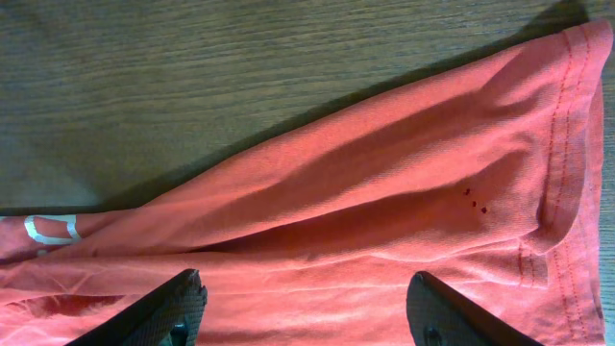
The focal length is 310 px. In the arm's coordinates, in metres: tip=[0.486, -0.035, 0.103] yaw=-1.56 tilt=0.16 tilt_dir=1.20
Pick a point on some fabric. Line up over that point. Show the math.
Fabric: at (438, 182)
Spot straight below the gripper: (330, 168)
Error right in the image ≈ 0.064 m
Error up in the image ≈ -0.005 m
Image right, in the arm's axes = (cos(yaw), sin(yaw)) = (cos(-1.56), sin(-1.56)) = (0.011, -1.000)
Image up, in the arm's axes = (-sin(yaw), cos(yaw)) = (1.000, 0.011)
Move = error right * image right + error up * image up = 0.064 * (0.011, -1.000) + (-0.005) * (1.000, 0.011) = (-0.004, -0.064) m
Target = tip + move = (0.486, -0.035) + (-0.004, -0.064) = (0.482, -0.099) m
Distance to move = sqrt((-0.004)^2 + (-0.064)^2) = 0.064 m
Lined up before the move (within 0.02 m)? 0.064 >= 0.02, so no
